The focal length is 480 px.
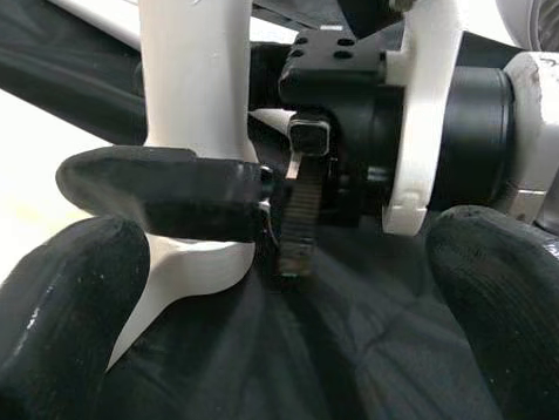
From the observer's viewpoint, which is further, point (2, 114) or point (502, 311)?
point (2, 114)

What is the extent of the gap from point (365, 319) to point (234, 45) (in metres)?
0.131

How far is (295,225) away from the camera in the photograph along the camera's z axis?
5.75 inches

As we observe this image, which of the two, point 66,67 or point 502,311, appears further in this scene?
point 66,67

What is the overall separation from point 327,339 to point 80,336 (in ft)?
0.508

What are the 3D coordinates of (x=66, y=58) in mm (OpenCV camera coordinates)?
(-156, -111, 335)

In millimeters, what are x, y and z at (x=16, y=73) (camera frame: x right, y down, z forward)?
(-182, -95, 316)

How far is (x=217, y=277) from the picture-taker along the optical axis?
20.1 centimetres

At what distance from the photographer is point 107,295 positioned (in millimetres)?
77

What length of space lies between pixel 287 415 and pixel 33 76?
27.6 centimetres

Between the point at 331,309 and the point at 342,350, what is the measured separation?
20mm

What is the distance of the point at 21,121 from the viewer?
0.863 ft

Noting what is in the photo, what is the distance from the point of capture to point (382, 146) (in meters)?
0.141

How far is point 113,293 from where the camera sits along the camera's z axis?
0.080 meters

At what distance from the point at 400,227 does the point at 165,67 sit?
0.092 m

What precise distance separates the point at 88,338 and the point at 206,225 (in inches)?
2.30

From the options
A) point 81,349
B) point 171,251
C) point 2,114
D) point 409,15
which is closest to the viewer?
point 81,349

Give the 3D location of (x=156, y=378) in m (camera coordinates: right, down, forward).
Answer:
(-0.049, 0.067, 0.187)

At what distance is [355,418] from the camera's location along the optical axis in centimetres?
18.7

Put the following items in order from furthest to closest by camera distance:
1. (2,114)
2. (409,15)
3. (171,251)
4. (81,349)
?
(2,114)
(171,251)
(409,15)
(81,349)

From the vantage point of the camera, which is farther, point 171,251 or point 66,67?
point 66,67

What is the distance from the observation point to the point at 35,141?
9.79 inches

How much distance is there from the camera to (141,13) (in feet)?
0.508
